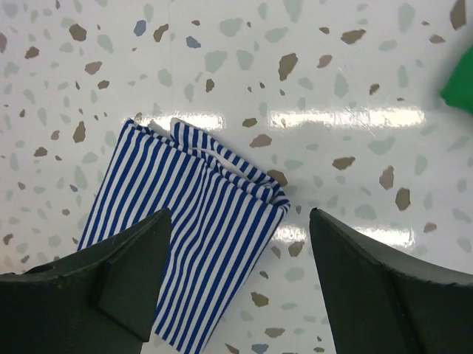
lens-to-green cloth seen at column 457, row 92 distance (inches): 8
fingertips to the striped cloth seen at column 227, row 206 along approach axis (inches): 3
lateral correction for the green cloth seen at column 457, row 92 (inches; positive means right): 6
